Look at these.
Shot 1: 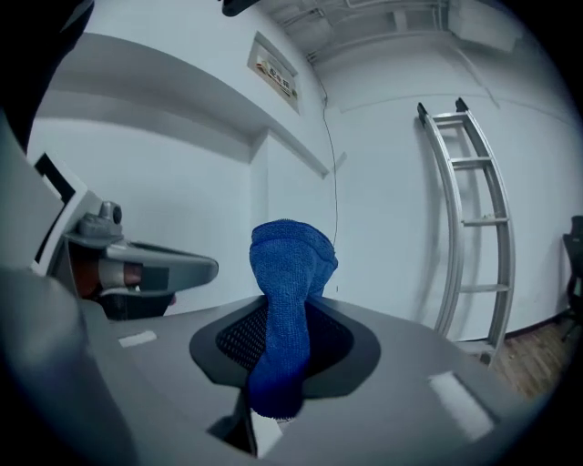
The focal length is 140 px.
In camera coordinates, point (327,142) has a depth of 1032 millimeters.
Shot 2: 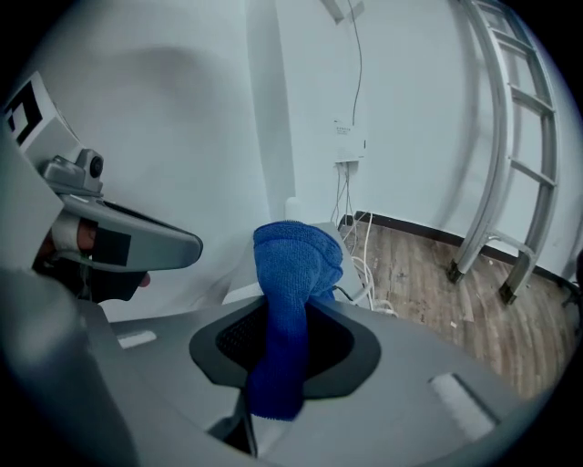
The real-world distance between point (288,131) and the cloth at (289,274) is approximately 343 millimeters.
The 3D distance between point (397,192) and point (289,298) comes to 1044 millimeters.
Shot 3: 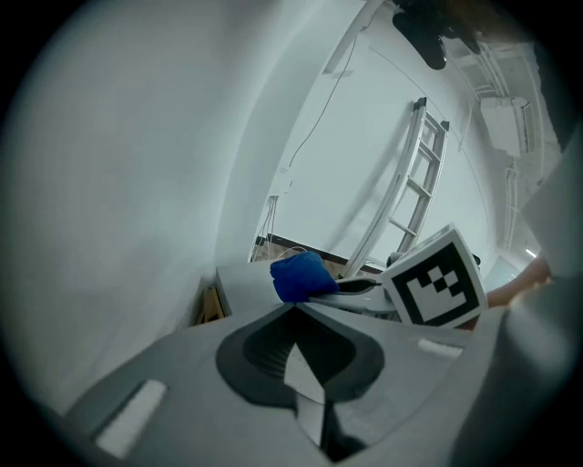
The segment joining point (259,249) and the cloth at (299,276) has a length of 954 millimeters.
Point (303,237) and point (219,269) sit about 993 millimeters from each other.
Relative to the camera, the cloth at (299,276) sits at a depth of 181 millimeters.
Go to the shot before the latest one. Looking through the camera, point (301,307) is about 92 millimeters away.
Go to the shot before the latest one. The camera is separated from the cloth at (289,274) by 96 millimeters.
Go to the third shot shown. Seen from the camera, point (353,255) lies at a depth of 1087 millimeters.
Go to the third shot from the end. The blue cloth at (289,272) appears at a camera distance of 97 millimeters.
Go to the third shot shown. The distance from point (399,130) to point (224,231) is 1567 millimeters.
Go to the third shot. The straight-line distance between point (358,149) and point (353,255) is 874 millimeters.
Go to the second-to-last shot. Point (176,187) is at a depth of 231 millimeters.
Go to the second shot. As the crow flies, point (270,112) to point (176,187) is 290 millimeters.
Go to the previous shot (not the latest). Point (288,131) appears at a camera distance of 295 millimeters.
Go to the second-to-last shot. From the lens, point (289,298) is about 92 millimeters away.
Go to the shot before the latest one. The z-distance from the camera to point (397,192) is 776 millimeters.
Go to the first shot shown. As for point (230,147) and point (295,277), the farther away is point (230,147).
